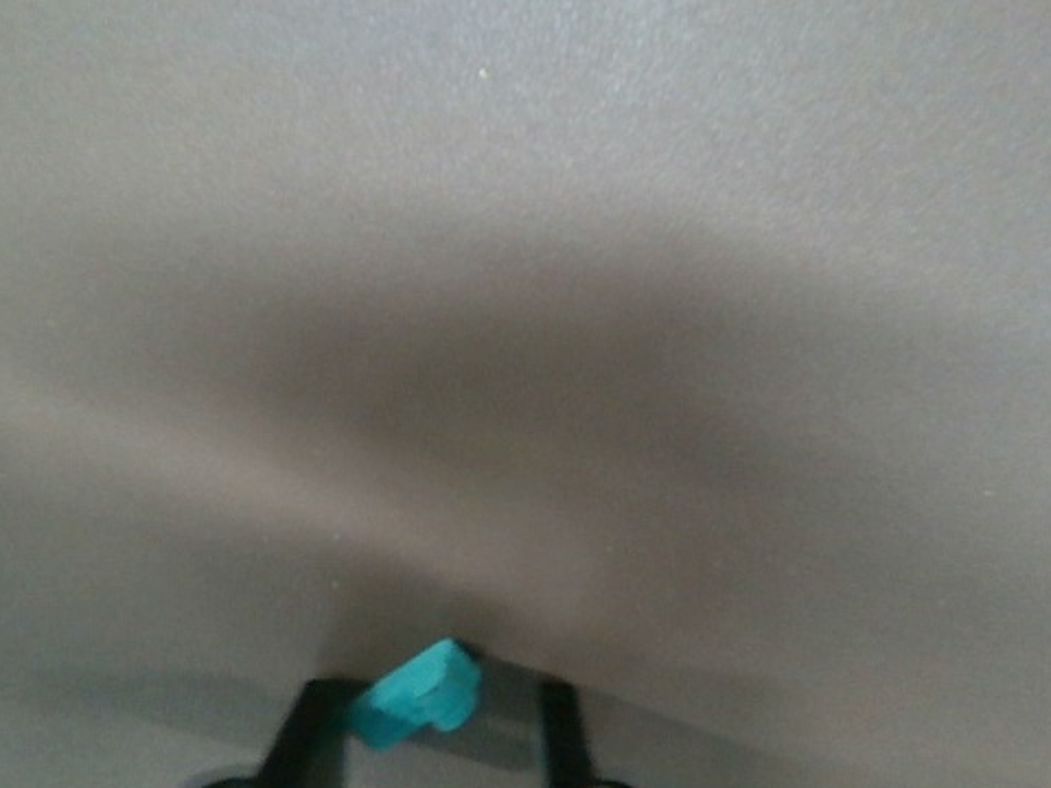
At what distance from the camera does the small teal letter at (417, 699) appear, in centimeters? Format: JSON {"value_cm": 14.3}
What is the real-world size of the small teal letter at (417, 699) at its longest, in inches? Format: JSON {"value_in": 1.0}
